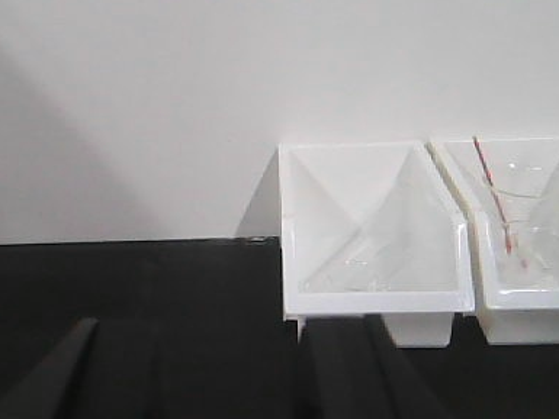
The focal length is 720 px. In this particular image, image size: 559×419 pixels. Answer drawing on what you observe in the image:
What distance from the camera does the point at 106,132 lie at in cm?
77.5

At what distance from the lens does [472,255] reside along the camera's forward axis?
631 millimetres

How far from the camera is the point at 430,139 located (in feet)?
2.611

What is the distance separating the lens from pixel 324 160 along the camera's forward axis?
793 mm

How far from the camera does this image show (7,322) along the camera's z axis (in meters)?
0.687

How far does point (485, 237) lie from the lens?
24.60 inches

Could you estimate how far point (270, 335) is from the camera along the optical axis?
2.194 ft

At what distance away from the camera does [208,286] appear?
74.4cm

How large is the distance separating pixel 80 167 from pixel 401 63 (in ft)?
1.201

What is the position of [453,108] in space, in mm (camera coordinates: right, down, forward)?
(186, -109, 780)

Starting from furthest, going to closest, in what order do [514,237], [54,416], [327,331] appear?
[514,237]
[327,331]
[54,416]

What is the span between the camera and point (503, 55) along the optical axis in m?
0.756

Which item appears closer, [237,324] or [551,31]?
[237,324]

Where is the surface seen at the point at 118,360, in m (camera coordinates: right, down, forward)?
(-0.022, 0.021, 0.098)

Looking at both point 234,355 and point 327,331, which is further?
point 234,355

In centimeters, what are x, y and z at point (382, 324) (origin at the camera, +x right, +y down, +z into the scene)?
(1.7, 1.9, 12.0)

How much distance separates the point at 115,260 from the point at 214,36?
26.8 cm

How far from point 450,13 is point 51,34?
407 millimetres

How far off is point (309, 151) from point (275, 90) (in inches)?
3.12

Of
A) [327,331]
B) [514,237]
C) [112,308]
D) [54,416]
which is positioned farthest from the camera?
[514,237]

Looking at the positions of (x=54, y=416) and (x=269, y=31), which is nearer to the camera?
(x=54, y=416)

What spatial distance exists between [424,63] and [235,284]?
303 mm

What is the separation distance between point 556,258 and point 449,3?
0.282 m
